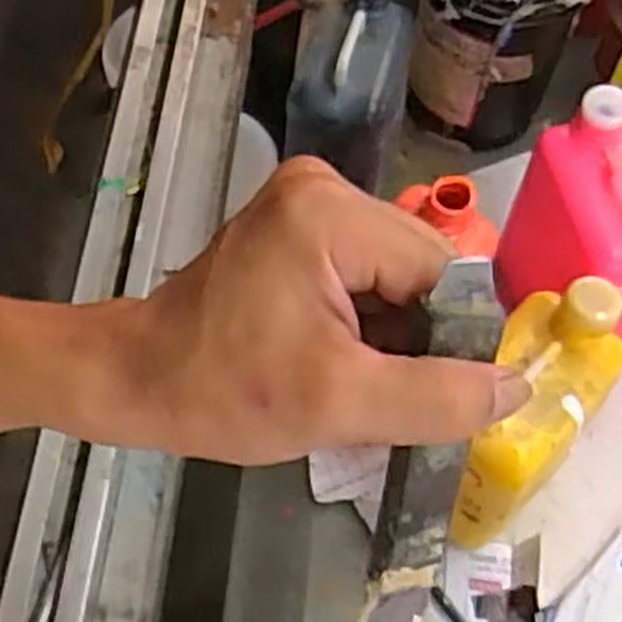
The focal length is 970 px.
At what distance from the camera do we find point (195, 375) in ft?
0.86

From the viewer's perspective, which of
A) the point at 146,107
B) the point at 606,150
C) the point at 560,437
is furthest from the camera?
the point at 146,107

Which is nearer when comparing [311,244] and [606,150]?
[311,244]

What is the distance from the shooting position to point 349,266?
10.38 inches

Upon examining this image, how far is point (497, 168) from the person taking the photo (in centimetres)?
73.9

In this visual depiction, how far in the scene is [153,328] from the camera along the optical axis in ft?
0.91

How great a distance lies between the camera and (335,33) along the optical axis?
60.4 cm

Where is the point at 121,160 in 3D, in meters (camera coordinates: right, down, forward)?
(-0.139, -0.110, 0.702)

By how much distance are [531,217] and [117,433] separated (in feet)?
1.24

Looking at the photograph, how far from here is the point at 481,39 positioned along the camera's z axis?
0.63 meters

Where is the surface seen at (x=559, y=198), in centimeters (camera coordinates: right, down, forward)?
(14.5, -6.6, 57.7)

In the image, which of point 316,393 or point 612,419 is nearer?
point 316,393

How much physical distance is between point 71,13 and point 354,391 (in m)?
1.67

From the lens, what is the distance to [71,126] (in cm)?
156.3

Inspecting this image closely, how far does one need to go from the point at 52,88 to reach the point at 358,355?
1.54m

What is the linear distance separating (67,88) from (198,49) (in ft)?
3.10

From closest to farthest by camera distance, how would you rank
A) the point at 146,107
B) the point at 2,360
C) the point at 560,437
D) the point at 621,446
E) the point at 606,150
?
the point at 2,360, the point at 560,437, the point at 606,150, the point at 621,446, the point at 146,107

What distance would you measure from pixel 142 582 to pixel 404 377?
1.215 ft

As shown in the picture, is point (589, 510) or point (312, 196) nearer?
point (312, 196)

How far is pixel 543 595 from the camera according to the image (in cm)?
56.7

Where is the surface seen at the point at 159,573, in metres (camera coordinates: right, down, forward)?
(-0.092, 0.158, 0.578)

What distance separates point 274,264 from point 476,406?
0.07m

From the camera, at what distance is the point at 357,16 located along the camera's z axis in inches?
23.11
